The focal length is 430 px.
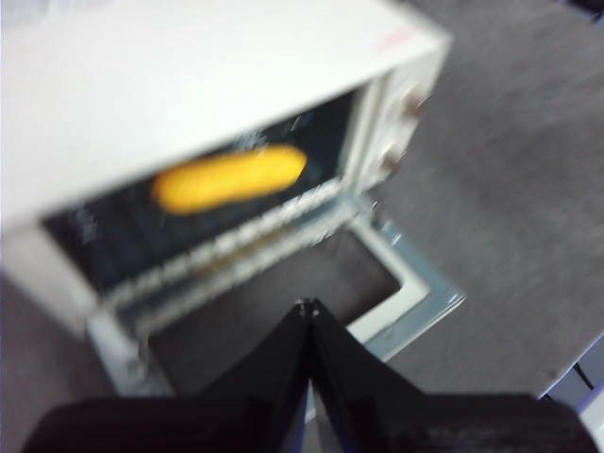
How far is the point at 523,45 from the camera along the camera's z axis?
71.2 centimetres

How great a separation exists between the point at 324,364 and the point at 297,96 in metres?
0.238

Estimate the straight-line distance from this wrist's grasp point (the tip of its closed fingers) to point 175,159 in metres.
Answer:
0.176

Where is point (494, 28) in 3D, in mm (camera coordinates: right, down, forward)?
(314, -337, 731)

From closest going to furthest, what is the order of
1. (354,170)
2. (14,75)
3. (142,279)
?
1. (14,75)
2. (142,279)
3. (354,170)

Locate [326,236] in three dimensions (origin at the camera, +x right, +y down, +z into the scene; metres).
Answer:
(0.019, 0.010, 0.477)

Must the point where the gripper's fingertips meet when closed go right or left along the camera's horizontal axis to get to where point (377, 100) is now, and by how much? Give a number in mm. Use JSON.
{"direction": "right", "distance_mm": 57}

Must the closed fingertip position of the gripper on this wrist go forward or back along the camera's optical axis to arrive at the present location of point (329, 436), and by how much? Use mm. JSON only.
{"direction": "back", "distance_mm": 25}

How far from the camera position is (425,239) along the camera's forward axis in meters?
0.489

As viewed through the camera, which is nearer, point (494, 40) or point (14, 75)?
point (14, 75)

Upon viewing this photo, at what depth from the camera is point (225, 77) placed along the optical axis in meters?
0.304

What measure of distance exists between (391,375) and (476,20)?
0.807 metres

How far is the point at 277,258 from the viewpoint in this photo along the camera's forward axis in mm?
457

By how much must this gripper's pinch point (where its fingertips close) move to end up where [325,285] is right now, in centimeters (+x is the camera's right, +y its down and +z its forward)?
(1.6, 3.1, 32.3)

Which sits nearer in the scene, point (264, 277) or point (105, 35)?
point (105, 35)

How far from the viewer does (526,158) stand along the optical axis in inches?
22.58

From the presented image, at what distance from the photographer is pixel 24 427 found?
13.64 inches

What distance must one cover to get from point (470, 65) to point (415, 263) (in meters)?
0.391

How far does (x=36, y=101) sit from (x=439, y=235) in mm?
402

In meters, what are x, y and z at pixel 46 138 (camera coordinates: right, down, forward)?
(-0.159, -0.054, 0.260)

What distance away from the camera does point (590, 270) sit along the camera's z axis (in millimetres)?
488

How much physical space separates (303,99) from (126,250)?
0.165 metres

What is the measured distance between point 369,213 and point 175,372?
0.852 feet

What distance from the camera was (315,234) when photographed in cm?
46.3

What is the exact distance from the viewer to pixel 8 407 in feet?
1.157

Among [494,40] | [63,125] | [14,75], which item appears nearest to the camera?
[63,125]
